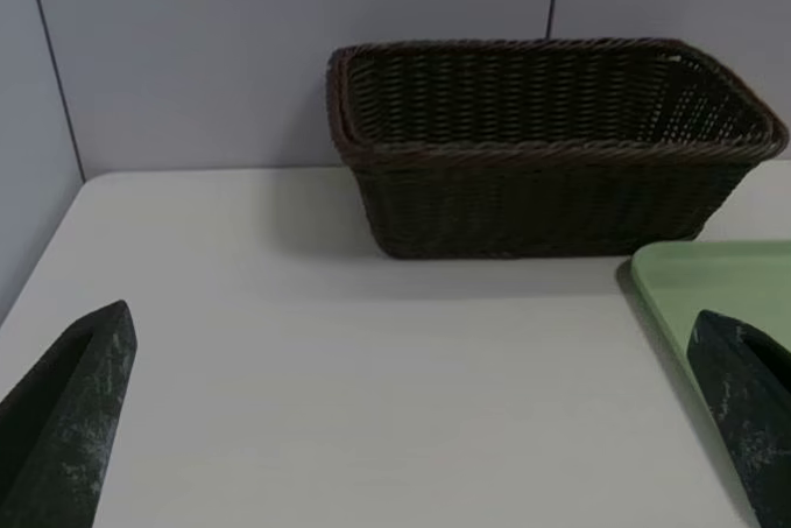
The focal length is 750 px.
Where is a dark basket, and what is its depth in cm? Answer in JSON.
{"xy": [528, 148], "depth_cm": 45.6}
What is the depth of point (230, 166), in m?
0.67
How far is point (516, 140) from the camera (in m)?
0.63
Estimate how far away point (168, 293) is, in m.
0.52
